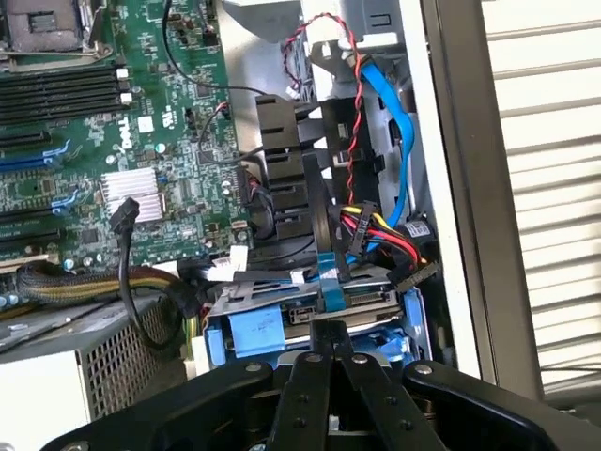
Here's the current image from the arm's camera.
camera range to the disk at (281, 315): 0.194 m
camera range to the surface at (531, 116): 0.384 m
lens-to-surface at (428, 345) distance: 0.199 m
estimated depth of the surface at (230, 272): 0.266 m
